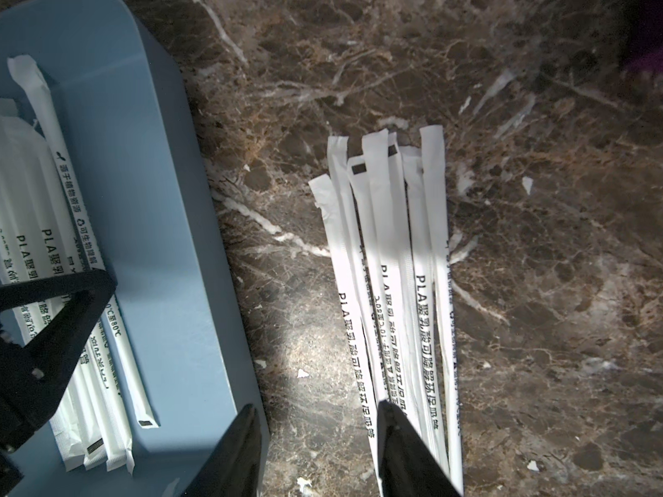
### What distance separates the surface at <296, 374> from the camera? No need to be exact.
18 cm

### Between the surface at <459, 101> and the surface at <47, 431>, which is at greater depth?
the surface at <47, 431>

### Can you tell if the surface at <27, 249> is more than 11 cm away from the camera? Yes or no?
yes

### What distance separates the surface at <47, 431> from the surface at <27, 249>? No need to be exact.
13 cm

